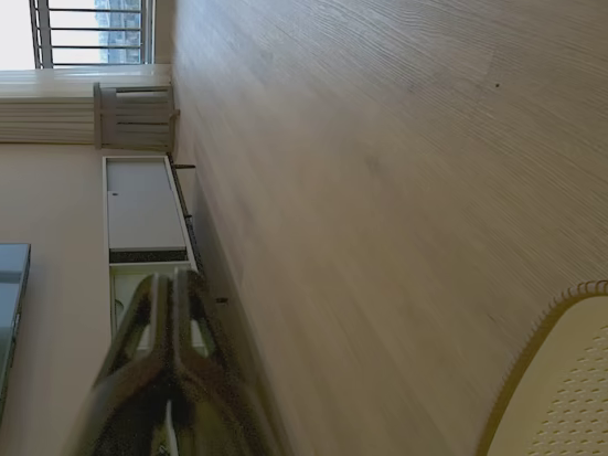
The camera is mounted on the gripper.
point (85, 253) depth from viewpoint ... 2.552 metres
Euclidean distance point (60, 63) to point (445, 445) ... 3.746 metres
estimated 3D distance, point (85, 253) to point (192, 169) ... 0.815 metres
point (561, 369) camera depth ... 0.477 metres
